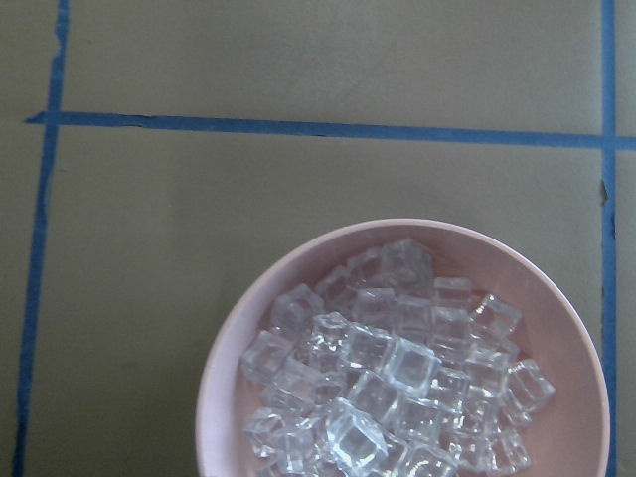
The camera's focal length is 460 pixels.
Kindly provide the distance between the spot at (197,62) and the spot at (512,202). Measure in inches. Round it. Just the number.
10
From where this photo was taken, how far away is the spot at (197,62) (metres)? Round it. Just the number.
0.34
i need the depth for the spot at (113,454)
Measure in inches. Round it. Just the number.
12
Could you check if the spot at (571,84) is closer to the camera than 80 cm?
yes
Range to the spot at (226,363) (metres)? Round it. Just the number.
0.24
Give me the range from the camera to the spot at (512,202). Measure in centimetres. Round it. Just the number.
33
